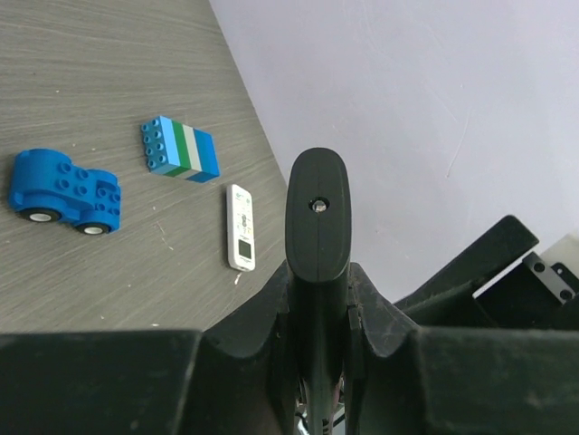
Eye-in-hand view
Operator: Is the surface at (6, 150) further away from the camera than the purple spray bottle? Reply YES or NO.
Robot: Can't see any purple spray bottle
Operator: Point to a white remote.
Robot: (241, 227)
